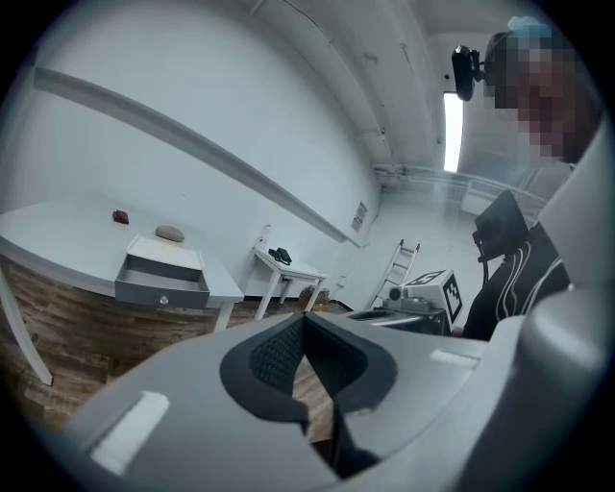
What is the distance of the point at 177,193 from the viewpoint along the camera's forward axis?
3.026 ft

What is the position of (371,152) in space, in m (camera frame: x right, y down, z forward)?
(1.169, -1.703, 2.248)

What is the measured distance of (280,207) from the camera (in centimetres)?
162.4

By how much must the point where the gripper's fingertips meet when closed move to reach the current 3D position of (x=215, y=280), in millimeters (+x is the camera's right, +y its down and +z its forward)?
(-375, 85, 408)

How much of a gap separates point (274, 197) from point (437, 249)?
9.934 ft

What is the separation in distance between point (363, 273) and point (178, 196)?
3.26 meters

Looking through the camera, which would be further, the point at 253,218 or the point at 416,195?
the point at 416,195

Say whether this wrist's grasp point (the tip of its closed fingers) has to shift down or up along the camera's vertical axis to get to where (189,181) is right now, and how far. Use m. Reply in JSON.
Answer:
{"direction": "up", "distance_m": 0.595}

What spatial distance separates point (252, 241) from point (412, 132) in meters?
2.78

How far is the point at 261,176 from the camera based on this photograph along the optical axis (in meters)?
1.27

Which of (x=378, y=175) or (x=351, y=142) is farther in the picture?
(x=378, y=175)

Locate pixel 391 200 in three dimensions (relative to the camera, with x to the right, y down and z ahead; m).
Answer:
(1.996, -1.074, 3.070)

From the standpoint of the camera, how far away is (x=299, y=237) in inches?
77.58

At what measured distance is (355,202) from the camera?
2427mm

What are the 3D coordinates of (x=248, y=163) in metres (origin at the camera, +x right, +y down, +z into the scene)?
(-0.519, -0.724, 1.131)

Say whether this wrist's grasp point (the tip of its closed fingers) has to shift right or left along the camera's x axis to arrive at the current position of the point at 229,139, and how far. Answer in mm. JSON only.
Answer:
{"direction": "left", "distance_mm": 649}

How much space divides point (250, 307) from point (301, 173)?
170.5cm

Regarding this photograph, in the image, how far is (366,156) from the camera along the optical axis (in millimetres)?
2294

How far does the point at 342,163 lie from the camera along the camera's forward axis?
76.09 inches

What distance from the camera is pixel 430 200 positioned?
98.64 inches

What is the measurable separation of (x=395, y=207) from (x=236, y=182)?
10.578ft

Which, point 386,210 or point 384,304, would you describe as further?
point 386,210

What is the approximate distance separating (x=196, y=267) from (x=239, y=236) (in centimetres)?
110.4

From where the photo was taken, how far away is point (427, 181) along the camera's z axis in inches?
83.46

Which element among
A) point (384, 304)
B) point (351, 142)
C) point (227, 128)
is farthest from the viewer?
point (351, 142)

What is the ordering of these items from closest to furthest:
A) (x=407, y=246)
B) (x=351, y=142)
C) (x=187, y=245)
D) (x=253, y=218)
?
(x=187, y=245) → (x=253, y=218) → (x=351, y=142) → (x=407, y=246)

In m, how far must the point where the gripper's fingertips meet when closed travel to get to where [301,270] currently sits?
1.37
